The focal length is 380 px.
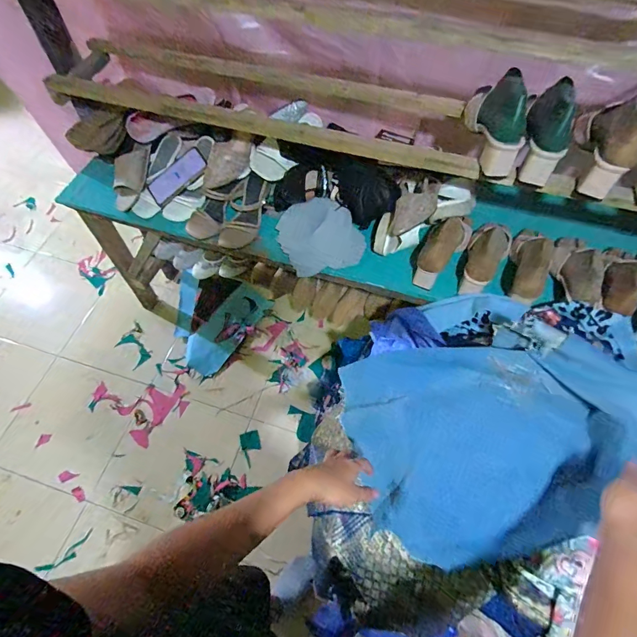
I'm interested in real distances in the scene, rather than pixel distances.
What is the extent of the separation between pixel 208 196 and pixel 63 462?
106.7cm

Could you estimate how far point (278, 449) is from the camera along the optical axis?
4.285 ft

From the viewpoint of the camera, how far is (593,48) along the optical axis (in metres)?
0.768

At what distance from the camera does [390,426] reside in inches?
26.28

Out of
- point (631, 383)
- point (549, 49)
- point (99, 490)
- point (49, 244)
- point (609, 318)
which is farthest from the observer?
point (49, 244)

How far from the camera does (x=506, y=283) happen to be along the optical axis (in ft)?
2.925

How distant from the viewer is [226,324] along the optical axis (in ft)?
4.997

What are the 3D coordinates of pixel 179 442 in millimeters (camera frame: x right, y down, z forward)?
(-484, 434, 1318)

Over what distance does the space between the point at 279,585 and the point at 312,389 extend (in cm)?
59.8

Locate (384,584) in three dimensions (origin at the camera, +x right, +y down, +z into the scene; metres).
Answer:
(0.107, 0.431, 0.612)

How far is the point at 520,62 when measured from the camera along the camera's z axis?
2.794 feet

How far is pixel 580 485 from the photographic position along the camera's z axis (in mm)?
526

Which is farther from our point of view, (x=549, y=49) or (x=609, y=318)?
(x=549, y=49)

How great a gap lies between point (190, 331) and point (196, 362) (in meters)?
0.132

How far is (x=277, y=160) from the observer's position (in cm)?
93.8

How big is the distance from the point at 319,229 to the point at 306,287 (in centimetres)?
45.8

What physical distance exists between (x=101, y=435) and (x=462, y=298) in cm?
129.9

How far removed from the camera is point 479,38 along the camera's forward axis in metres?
0.867

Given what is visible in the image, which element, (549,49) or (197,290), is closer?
(549,49)

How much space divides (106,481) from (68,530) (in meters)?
0.162

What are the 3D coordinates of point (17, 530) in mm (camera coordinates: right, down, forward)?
(-942, 663, 1184)

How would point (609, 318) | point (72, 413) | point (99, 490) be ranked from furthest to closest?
1. point (72, 413)
2. point (99, 490)
3. point (609, 318)

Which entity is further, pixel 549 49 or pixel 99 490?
pixel 99 490
